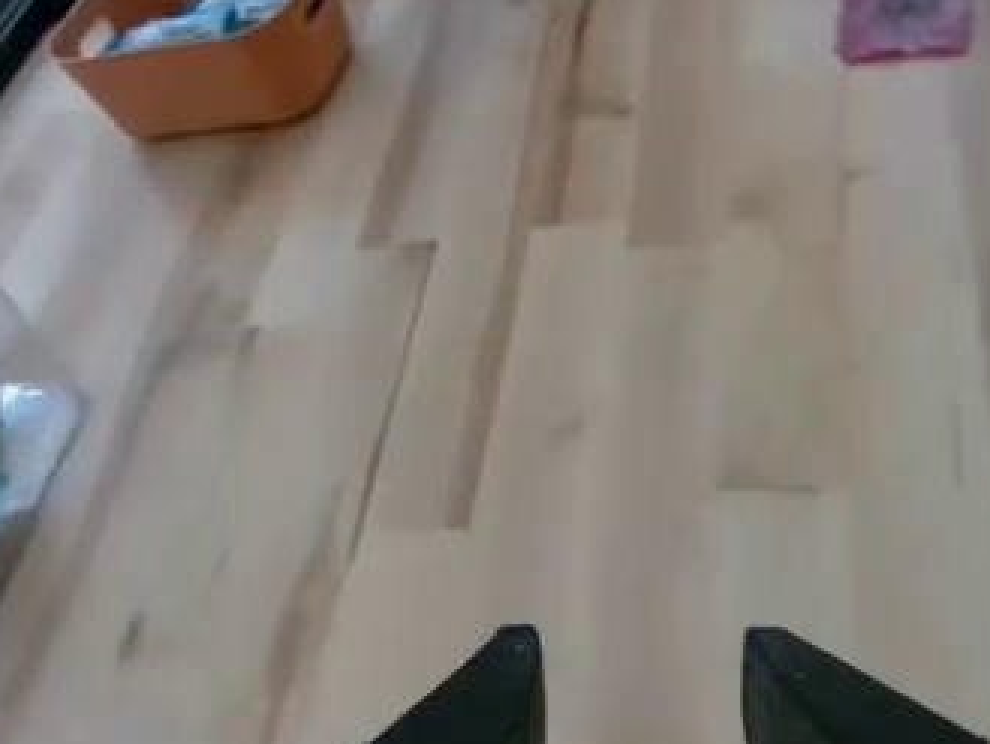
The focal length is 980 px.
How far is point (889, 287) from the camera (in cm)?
36.1
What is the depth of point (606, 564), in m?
0.328
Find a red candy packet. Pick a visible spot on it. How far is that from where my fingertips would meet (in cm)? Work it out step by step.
Where the fingertips would meet: pixel (646, 667), depth ≈ 11.0 cm
Red candy packet: pixel (904, 19), depth ≈ 44.4 cm
Forward = object depth - fingertip depth = 44.4 - 11.0 = 33.4 cm
Right of the fingertips ≈ 15.0 cm
Down from the fingertips ≈ -23.8 cm
Total distance = sqrt(forward^2 + right^2 + down^2) = sqrt(33.4^2 + 15.0^2 + (-23.8)^2) = 43.7 cm
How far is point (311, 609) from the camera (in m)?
0.349
